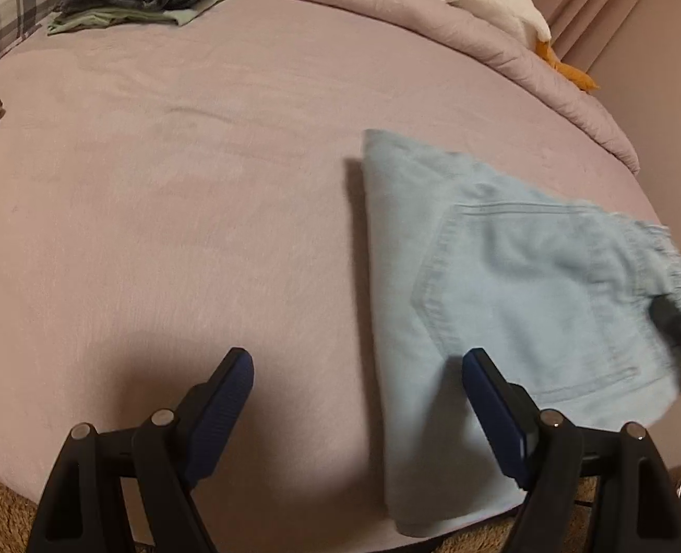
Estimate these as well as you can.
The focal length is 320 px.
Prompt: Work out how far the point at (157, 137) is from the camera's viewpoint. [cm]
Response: Close to 17.6 cm.

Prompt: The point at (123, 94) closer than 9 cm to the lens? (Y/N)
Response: N

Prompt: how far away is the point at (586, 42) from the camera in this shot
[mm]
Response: The camera is 930 mm from the point at (586, 42).

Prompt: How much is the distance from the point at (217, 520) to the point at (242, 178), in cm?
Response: Close to 18.0 cm.

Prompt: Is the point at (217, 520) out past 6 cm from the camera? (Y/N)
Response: Y

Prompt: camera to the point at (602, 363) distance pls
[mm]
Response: Estimated at 140 mm.

